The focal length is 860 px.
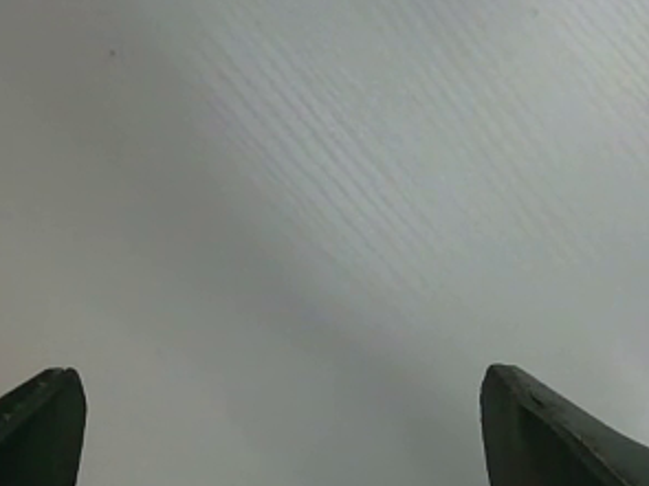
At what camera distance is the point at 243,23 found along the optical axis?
0.29 metres

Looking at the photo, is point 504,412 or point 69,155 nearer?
point 504,412

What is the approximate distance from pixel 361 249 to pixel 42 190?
127 mm

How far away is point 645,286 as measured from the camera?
321 mm

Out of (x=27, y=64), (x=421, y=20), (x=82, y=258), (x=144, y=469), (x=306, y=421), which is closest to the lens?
(x=421, y=20)

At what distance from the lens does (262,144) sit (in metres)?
0.31

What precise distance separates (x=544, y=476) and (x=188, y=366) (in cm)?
26.8

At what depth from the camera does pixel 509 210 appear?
0.31m

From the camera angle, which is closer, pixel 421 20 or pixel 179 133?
pixel 421 20

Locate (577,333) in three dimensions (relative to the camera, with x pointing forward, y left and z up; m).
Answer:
(0.334, -0.096, -0.035)

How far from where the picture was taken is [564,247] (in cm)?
31.7

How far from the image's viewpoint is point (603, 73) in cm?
28.6

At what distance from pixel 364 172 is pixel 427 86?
0.127ft

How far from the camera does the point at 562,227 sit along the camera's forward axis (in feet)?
1.03

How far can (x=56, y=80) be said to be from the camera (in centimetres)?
31.1

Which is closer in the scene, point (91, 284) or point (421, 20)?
point (421, 20)

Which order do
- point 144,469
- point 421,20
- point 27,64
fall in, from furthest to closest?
point 144,469, point 27,64, point 421,20

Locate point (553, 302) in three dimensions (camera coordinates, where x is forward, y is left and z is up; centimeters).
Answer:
(32.9, -8.6, -2.3)

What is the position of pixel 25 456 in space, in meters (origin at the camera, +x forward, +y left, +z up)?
(0.113, 0.041, -0.029)

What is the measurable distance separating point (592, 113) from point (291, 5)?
10.6 cm

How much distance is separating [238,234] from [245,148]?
3.6cm

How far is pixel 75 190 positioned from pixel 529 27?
0.18 meters

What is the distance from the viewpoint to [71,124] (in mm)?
319
